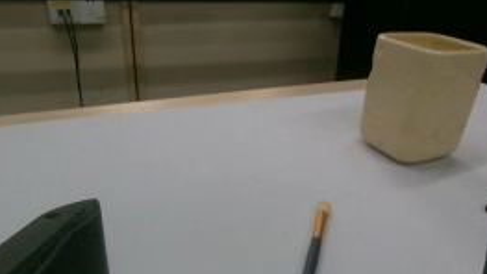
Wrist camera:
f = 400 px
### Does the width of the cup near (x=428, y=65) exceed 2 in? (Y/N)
Y

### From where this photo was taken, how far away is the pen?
about 12.0 in

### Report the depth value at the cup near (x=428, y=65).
about 13.5 in

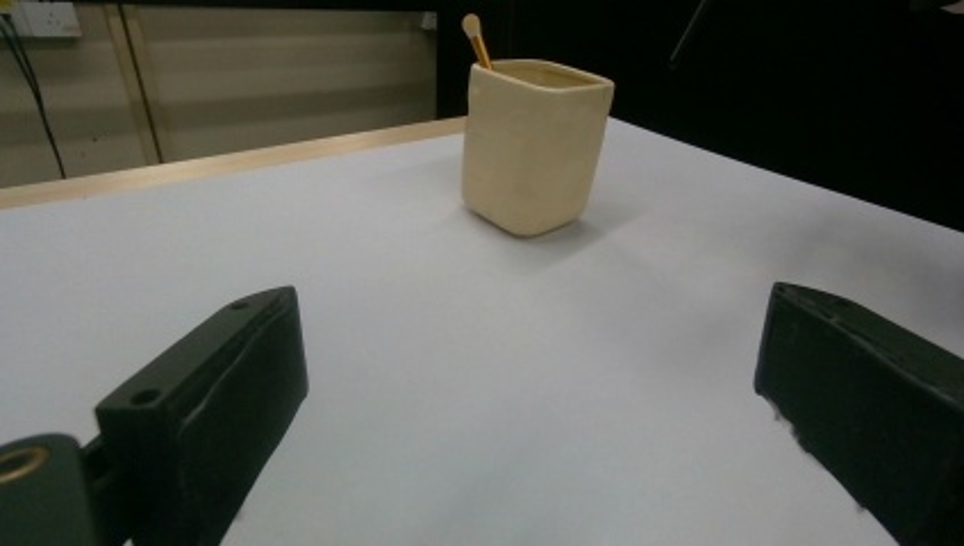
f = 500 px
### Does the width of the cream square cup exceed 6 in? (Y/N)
N

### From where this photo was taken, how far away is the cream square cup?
about 12.2 in

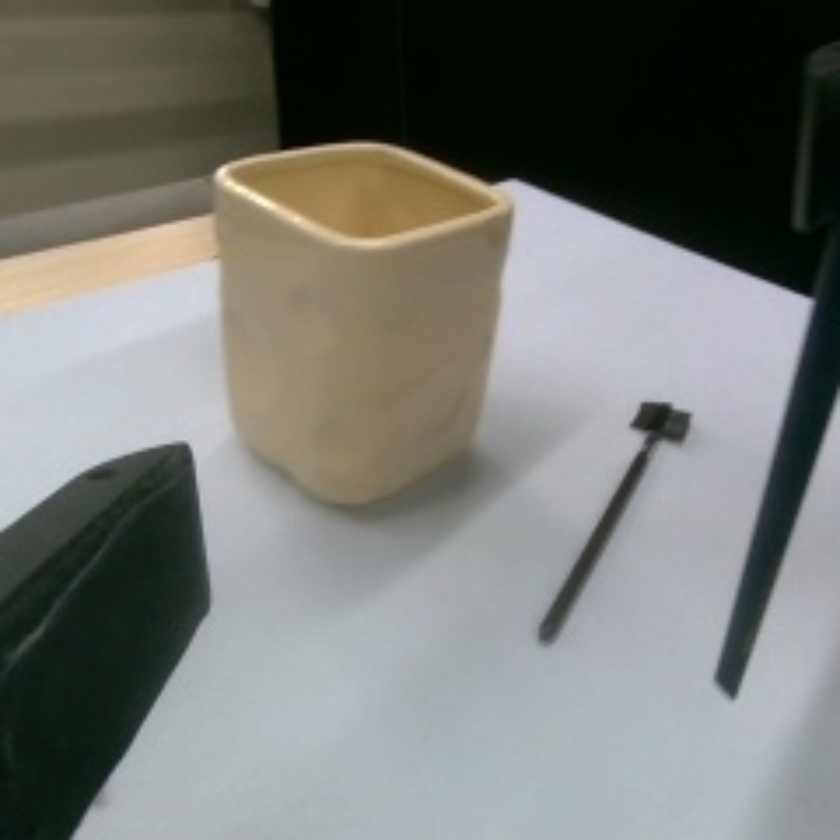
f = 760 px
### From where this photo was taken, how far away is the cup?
about 10.3 in

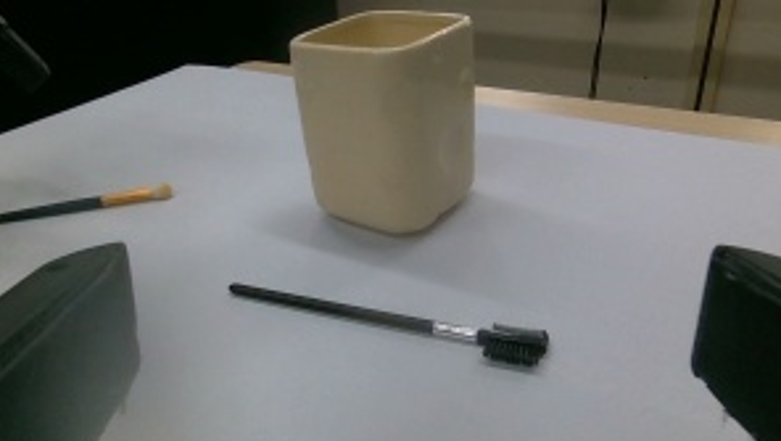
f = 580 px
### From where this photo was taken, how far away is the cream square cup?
about 10.9 in

